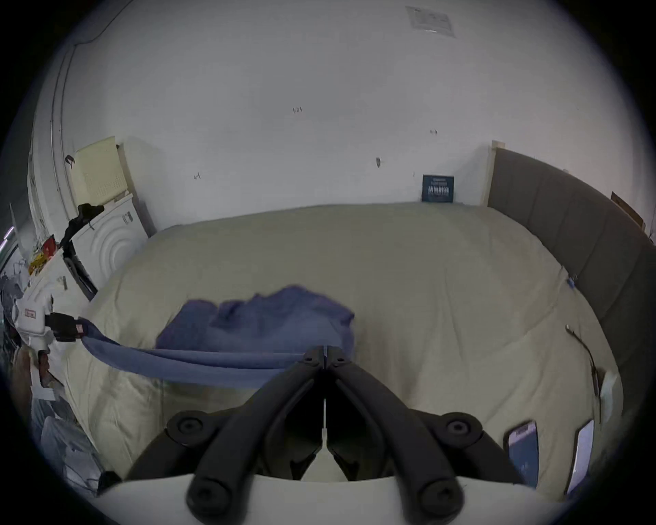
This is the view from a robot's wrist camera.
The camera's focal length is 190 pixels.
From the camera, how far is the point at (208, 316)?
14.5 in
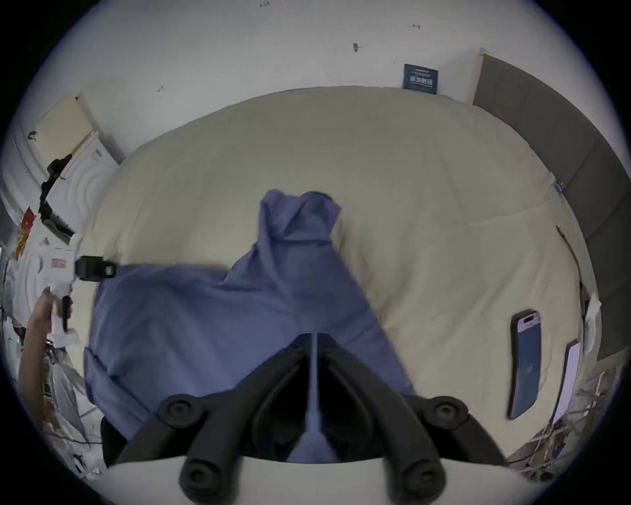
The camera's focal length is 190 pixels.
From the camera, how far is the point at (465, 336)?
5.9 in
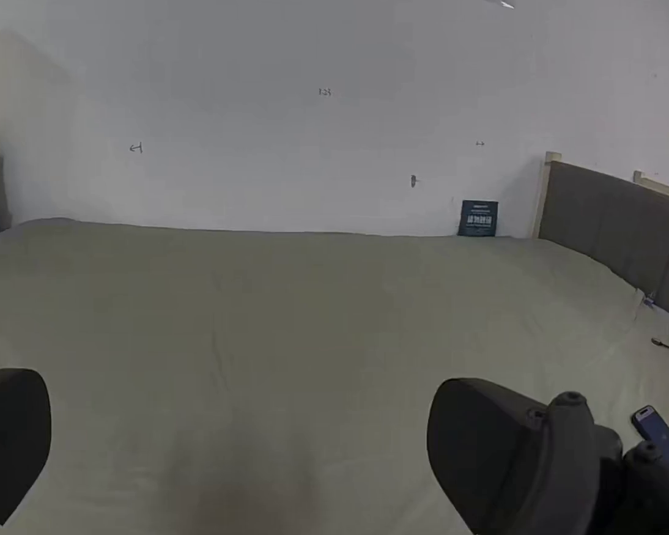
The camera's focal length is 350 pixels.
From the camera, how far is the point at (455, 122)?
45.6 in
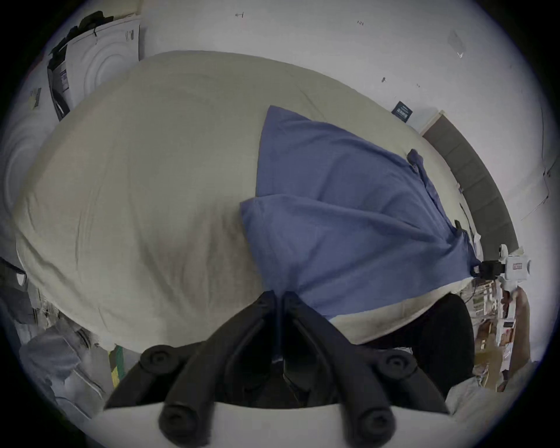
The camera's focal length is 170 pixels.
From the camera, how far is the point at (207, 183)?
6.8 in
